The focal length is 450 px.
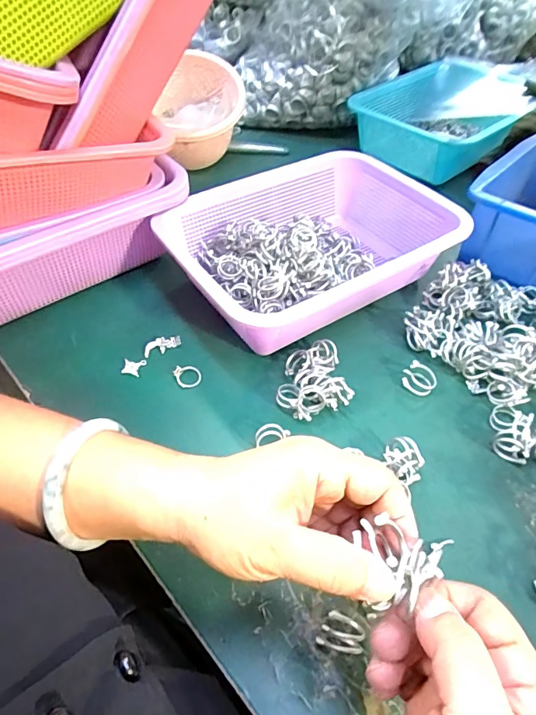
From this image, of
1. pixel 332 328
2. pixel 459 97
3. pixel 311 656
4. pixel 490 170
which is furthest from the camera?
pixel 459 97

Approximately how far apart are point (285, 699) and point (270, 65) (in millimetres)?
749

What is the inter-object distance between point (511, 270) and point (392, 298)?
0.415 ft

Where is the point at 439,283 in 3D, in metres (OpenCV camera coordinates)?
(0.173, -0.075, 0.454)

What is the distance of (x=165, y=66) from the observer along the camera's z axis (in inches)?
15.89

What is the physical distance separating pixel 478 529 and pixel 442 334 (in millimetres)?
168

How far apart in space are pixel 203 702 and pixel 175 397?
0.209 metres

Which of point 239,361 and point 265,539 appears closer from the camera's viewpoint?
point 265,539

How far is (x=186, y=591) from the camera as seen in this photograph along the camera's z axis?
28.1 cm

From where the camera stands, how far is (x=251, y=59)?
0.725 metres

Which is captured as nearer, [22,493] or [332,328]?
[22,493]

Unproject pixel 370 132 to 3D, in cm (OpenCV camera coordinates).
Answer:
(14.1, -30.9, 61.8)

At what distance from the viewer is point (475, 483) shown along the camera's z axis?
13.11 inches

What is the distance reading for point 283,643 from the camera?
263 mm

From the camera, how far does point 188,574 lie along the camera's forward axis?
0.941 feet

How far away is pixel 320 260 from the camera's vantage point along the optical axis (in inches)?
15.53

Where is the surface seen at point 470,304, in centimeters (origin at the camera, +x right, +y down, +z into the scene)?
(19.4, -5.1, 43.2)

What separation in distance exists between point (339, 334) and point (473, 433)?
5.61 inches

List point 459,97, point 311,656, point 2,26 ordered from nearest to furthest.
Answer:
point 311,656
point 2,26
point 459,97

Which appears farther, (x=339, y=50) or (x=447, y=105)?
(x=447, y=105)

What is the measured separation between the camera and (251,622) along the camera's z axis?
0.890ft

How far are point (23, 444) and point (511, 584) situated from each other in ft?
0.993

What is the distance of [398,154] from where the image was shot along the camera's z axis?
60.6 cm
